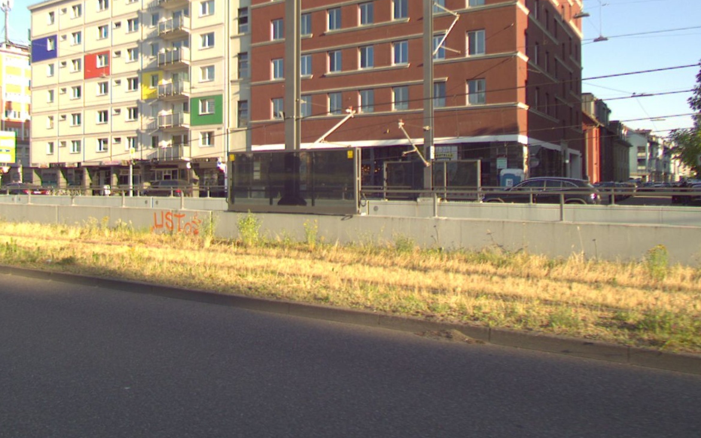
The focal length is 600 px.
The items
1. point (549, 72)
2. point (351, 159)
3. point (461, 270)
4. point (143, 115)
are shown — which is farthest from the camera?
point (143, 115)

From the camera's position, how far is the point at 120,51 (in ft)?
180

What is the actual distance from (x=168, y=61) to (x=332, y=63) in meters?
16.2

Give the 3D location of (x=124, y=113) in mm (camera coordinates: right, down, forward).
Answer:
(-21798, -9858, 54905)

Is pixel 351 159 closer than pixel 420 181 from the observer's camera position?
Yes

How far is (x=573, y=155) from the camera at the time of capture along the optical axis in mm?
60415

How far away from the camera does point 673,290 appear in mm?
7462

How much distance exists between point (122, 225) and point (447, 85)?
99.0 ft

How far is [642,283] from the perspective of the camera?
8.04 m

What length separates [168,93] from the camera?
50.9m

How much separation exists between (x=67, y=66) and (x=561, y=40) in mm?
47976

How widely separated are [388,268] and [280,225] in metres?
2.54

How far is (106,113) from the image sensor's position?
56243 millimetres

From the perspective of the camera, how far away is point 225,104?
49.1 meters

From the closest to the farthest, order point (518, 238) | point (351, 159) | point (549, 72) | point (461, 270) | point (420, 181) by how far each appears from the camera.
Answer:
point (461, 270), point (518, 238), point (351, 159), point (420, 181), point (549, 72)

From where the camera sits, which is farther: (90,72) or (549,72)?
(90,72)

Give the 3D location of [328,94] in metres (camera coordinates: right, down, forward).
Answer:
(-1.72, -9.10, 44.39)

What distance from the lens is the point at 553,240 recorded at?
31.9 ft

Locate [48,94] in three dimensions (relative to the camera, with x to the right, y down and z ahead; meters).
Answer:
(-33.13, -13.15, 60.90)

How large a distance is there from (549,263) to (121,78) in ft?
177

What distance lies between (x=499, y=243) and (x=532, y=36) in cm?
3675

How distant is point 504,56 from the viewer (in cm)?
3854

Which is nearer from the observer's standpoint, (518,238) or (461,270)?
(461,270)
